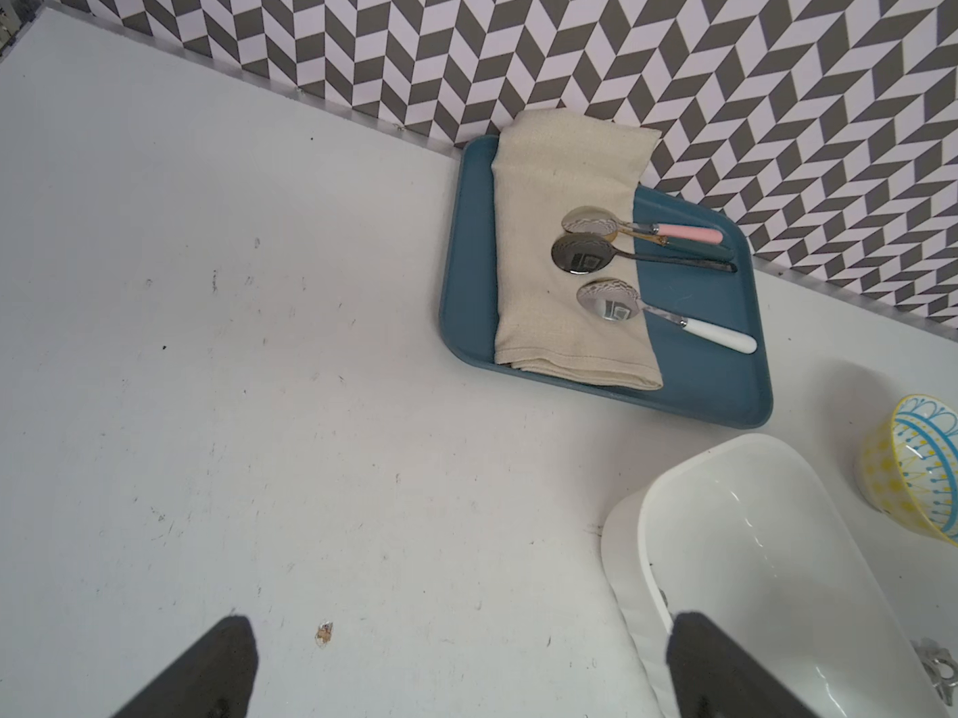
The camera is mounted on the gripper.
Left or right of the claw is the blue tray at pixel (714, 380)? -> right
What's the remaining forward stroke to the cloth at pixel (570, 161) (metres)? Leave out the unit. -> 0.391
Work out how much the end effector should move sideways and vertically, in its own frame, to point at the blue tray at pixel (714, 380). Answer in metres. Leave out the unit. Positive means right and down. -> [0.267, 0.120]
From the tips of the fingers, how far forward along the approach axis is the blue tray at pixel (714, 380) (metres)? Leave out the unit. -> 0.298
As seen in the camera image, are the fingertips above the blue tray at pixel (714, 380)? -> no
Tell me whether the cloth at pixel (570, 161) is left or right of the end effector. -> right
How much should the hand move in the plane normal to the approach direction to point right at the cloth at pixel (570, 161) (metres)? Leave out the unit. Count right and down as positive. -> [0.139, -0.047]
